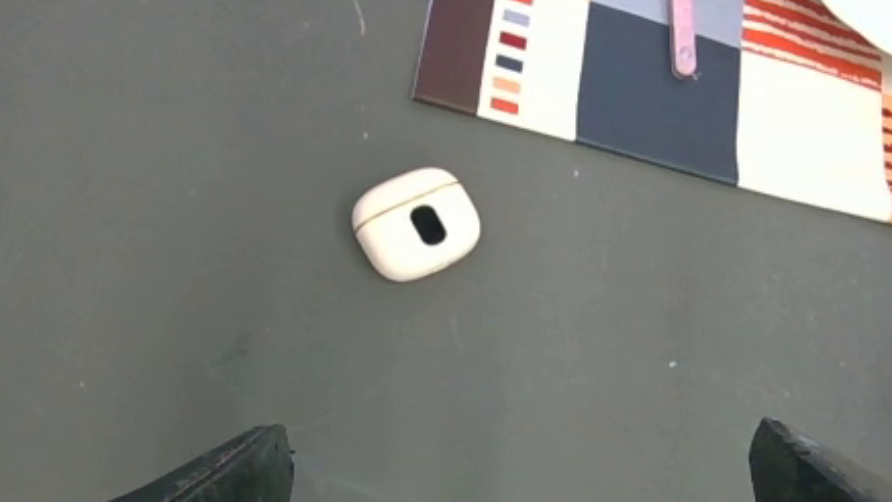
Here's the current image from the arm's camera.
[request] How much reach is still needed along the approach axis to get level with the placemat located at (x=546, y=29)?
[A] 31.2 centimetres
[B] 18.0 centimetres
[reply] A
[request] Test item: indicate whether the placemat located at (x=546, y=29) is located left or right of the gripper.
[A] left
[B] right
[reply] B
